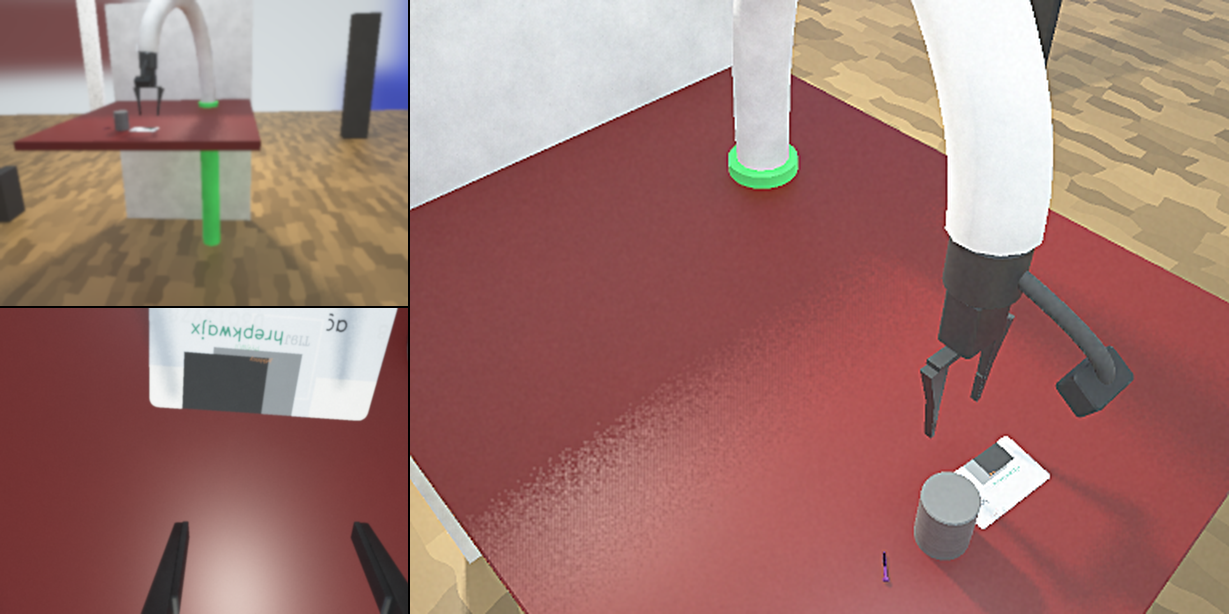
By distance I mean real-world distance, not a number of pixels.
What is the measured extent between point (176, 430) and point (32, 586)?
4.49 inches

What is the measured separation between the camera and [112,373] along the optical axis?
0.481ft

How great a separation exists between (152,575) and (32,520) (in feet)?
0.20

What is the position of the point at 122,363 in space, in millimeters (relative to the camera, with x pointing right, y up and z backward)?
(-30, 36, -145)

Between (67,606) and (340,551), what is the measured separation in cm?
14.3

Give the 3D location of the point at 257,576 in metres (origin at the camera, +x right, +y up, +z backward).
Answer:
(0.027, -0.059, -0.196)

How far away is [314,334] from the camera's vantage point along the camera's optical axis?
13.7cm

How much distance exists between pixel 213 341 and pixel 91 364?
0.05 metres

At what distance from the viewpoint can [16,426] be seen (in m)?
0.16

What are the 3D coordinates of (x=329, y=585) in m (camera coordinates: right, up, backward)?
(0.065, -0.065, -0.199)

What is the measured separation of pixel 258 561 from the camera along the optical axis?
19.2cm

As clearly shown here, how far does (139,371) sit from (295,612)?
15.1cm

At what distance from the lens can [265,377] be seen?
14.5 cm

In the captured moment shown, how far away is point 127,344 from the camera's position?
0.463 ft

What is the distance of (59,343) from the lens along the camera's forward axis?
5.57 inches

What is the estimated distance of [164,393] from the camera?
0.15 m

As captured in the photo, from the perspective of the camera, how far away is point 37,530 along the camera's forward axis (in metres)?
0.18
